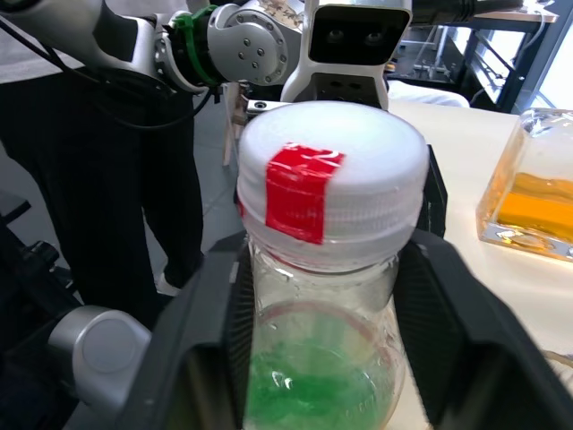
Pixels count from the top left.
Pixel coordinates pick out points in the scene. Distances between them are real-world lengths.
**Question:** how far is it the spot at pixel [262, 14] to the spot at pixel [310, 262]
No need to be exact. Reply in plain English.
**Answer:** In the real scene, the spot at pixel [262, 14] and the spot at pixel [310, 262] are separated by 24 centimetres, point to point.

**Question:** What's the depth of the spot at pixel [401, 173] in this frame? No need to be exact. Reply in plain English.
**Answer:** The camera is separated from the spot at pixel [401, 173] by 6 centimetres.

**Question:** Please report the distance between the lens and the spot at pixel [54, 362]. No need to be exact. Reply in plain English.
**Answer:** From where the picture was taken, the spot at pixel [54, 362] is about 35 centimetres away.

